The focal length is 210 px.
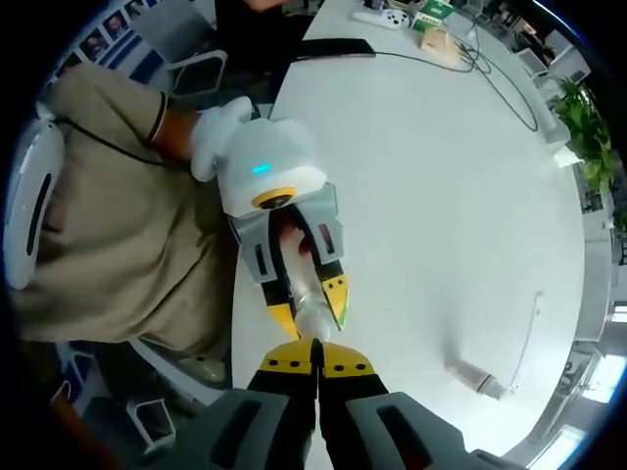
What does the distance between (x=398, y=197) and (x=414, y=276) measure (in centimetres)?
10.1

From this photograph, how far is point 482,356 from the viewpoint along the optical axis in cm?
23.3

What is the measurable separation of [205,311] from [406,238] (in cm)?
28.5

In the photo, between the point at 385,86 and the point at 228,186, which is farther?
the point at 385,86

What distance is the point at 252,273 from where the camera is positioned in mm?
173

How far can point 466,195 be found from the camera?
0.256 meters

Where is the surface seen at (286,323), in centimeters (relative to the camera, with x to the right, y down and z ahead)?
(-3.2, 7.5, 17.7)

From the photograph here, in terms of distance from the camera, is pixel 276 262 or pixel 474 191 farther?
pixel 474 191

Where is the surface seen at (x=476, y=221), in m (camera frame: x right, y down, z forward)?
(0.235, -0.029, 0.253)

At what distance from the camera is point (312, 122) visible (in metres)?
0.248

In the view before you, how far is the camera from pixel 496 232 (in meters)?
0.255

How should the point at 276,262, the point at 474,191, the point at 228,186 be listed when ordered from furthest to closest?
1. the point at 474,191
2. the point at 276,262
3. the point at 228,186

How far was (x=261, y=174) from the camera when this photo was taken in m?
0.099

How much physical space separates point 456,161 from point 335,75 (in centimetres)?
23.8

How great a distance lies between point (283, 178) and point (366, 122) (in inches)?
8.49

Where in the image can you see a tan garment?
(108, 215)

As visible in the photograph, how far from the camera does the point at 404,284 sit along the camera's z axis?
0.772 ft

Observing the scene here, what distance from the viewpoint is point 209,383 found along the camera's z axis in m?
0.261
